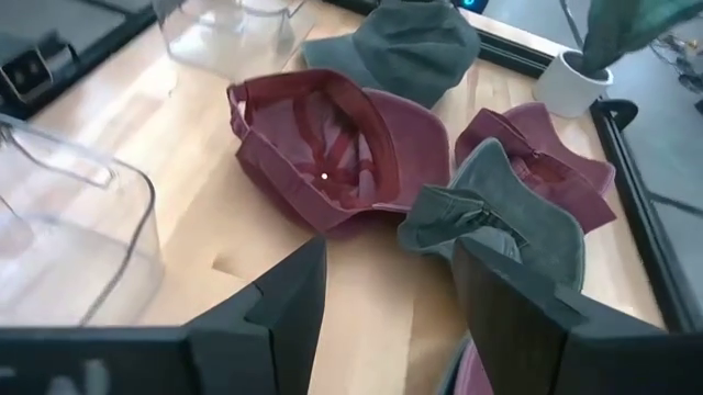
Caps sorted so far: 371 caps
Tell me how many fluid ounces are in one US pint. 16 fluid ounces
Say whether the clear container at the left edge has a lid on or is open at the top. The clear container at the left edge is open at the top.
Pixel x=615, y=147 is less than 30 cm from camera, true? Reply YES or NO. NO
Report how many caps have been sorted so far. 371 caps
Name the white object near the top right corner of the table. A white pot
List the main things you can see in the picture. There are several red and grey-green caps, clear plastic containers, a white pot with something green in it, a wooden tabletop and dark gripper fingers.
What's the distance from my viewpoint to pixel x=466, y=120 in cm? 55.1
